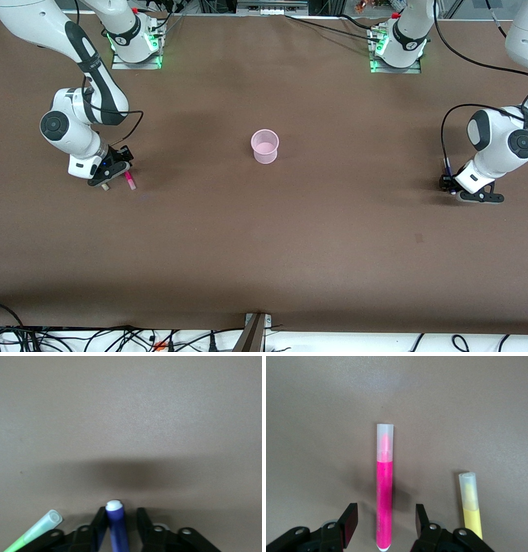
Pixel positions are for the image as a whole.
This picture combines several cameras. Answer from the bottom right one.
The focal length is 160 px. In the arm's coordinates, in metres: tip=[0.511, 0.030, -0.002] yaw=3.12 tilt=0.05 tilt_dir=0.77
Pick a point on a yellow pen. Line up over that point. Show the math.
Yellow pen: pixel (470, 503)
Where the gripper would land: (387, 511)
Gap right in the picture ≈ 0.082 m
Gap up in the picture ≈ 0.013 m
Picture right, in the arm's axes = (cos(yaw), sin(yaw)) = (cos(3.12), sin(3.12)) = (-1.000, 0.022)
Picture up, in the arm's axes = (-sin(yaw), cos(yaw)) = (-0.022, -1.000)
Move = gap right × picture right + gap up × picture up = 0.082 × (-1.000, 0.022) + 0.013 × (-0.022, -1.000) = (-0.082, -0.011) m
Target = tip + move = (0.511, 0.030) + (-0.082, -0.011) = (0.429, 0.019) m
Distance to move = √((-0.082)² + (-0.011)²) = 0.083 m
Lined up before the move (within 0.02 m)? 0.083 ≥ 0.02, so no
